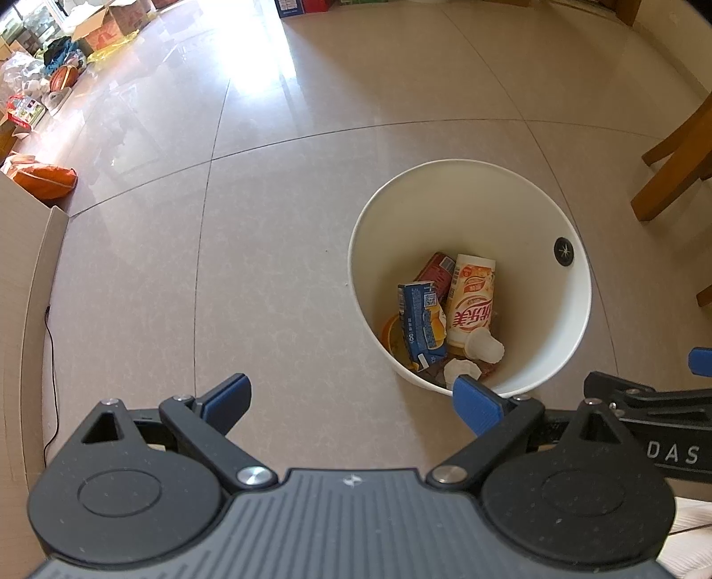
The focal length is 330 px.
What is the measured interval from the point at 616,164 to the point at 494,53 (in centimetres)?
50.4

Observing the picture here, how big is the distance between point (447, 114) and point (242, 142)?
0.500 metres

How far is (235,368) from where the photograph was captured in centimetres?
55.9

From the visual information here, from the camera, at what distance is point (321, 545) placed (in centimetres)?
4.3

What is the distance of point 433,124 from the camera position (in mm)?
683

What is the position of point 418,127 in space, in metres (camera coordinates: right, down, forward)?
(0.151, -0.383, 0.683)

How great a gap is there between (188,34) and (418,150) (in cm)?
129.0

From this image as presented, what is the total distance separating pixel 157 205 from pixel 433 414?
0.757 metres

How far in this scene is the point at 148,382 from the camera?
565mm

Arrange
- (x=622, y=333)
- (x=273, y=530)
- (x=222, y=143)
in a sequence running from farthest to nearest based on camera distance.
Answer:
(x=222, y=143) → (x=622, y=333) → (x=273, y=530)

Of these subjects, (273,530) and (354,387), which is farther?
(354,387)

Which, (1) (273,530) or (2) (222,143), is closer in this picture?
(1) (273,530)

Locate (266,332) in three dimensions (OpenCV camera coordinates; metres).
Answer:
(-0.152, 0.066, 0.572)

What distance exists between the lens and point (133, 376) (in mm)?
572

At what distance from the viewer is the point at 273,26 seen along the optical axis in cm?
91.3

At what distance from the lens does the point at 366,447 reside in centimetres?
49.9

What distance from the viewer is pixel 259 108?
75.3 centimetres
